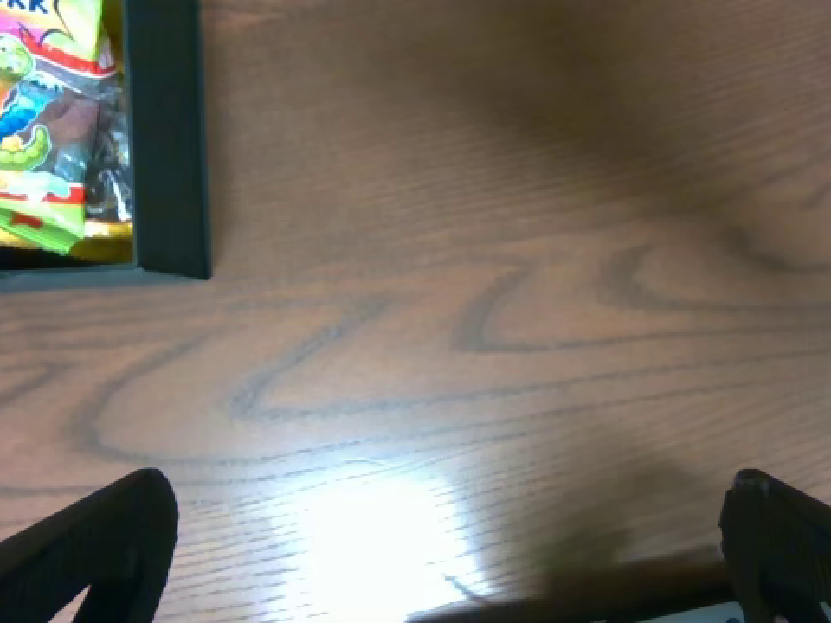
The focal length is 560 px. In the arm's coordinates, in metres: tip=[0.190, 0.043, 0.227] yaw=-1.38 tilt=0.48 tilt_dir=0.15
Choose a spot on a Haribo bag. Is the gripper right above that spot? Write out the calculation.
Haribo bag: at (7, 70)
Where the gripper would land: (440, 389)
Error right in the picture ≈ -0.193 m
Error up in the picture ≈ 0.149 m
Picture right, in the arm's axes = (cos(yaw), sin(yaw)) = (cos(-1.38), sin(-1.38)) = (0.190, -0.982)
Picture up, in the arm's axes = (-sin(yaw), cos(yaw)) = (0.982, 0.190)
Move = error right × picture right + error up × picture up = -0.193 × (0.190, -0.982) + 0.149 × (0.982, 0.190) = (0.110, 0.218) m
New position = tip + move = (0.190, 0.043) + (0.110, 0.218) = (0.300, 0.261) m
Distance to move = √(0.110² + 0.218²) = 0.244 m
Lined up (within 0.02 m)? 0.244 ≥ 0.02, so no
